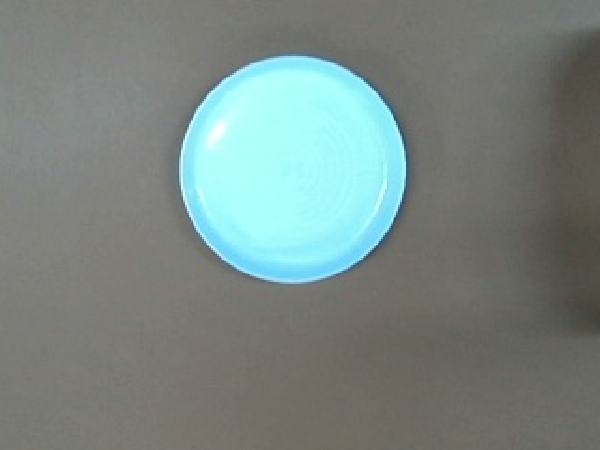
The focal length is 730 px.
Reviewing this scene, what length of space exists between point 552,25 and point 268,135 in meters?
0.250

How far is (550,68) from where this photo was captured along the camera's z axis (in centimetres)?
61.6

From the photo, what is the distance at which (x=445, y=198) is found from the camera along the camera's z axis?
624mm

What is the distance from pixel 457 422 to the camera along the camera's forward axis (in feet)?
2.109

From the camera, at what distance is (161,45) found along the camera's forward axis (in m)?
0.608

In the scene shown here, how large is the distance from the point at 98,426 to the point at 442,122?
403 millimetres

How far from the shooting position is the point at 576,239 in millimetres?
630

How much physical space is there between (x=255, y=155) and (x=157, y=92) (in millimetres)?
99

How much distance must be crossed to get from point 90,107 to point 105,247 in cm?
12.1

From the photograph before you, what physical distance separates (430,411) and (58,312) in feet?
1.115

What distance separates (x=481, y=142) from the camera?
2.037 ft

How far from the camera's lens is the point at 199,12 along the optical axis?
606mm

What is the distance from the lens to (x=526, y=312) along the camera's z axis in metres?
0.635

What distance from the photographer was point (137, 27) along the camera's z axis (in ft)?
1.987

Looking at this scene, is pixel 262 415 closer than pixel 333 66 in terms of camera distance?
No

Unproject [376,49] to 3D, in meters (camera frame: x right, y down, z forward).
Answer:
(0.063, -0.146, 0.612)

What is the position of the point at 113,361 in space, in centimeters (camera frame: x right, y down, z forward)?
(-16.7, 12.1, 63.2)

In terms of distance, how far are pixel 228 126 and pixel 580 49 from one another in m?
0.297

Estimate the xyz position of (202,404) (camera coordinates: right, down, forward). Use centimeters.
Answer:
(-8.7, 16.0, 63.7)
